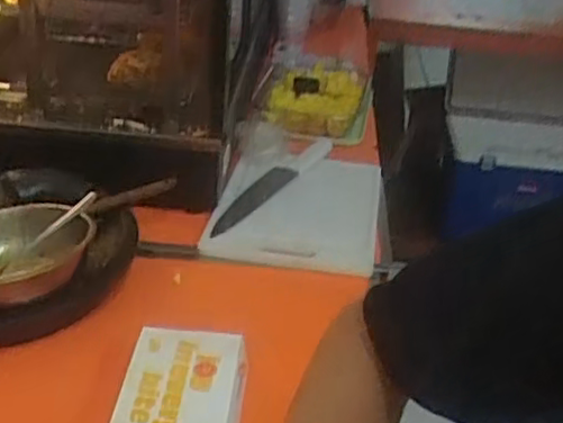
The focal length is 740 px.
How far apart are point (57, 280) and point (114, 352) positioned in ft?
0.474

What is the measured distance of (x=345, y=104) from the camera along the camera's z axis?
141.0 cm

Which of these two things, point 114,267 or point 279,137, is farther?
point 279,137

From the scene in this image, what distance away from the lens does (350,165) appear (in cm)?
132.6

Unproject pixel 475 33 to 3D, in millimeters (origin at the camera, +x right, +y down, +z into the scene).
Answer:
(588, -539, 2243)

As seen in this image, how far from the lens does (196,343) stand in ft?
2.592

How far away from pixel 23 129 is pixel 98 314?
1.226 feet

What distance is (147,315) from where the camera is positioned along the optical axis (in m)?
0.936

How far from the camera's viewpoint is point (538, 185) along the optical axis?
93.32 inches

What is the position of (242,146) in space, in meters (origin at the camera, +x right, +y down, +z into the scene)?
(-0.068, -0.112, 1.284)

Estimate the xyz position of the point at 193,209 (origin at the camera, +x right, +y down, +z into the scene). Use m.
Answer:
(-0.138, -0.003, 1.170)

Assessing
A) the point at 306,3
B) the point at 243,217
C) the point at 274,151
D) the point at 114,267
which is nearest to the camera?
the point at 114,267

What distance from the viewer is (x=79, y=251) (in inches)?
33.23

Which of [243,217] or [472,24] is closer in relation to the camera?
[243,217]

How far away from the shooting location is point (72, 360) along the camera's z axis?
3.001ft

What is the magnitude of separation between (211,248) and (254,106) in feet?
1.257

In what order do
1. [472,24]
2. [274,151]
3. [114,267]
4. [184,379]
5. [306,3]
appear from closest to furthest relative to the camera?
[184,379], [114,267], [274,151], [306,3], [472,24]

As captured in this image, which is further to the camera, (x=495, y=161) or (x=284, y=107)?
(x=495, y=161)

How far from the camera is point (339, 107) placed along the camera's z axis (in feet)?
4.638

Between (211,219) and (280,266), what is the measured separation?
161 mm

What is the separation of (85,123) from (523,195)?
1584 millimetres

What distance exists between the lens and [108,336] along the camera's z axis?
3.021ft

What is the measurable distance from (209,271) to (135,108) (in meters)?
0.360
